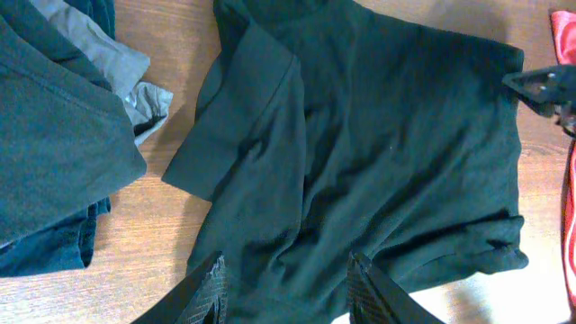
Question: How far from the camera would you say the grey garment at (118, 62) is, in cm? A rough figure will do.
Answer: approx. 27 centimetres

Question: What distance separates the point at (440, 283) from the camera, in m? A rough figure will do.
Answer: approx. 0.43 metres

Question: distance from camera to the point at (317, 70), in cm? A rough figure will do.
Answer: approx. 37 centimetres

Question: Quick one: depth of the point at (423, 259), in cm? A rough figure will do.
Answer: approx. 41 centimetres

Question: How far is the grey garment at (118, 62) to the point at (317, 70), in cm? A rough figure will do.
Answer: approx. 22 centimetres

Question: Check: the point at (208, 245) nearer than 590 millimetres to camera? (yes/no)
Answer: yes

